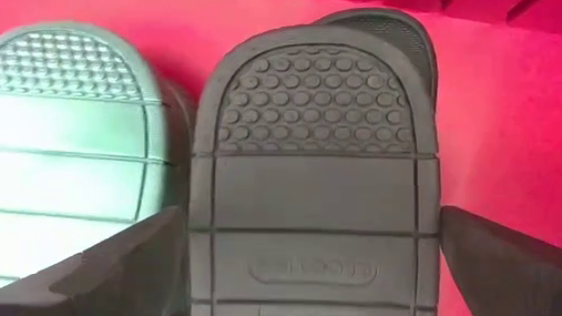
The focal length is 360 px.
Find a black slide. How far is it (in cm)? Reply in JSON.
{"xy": [313, 154], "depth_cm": 10.5}
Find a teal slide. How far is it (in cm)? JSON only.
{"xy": [48, 144], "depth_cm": 14.7}
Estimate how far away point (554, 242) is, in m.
0.181
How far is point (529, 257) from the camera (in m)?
0.073
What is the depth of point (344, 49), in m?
0.104
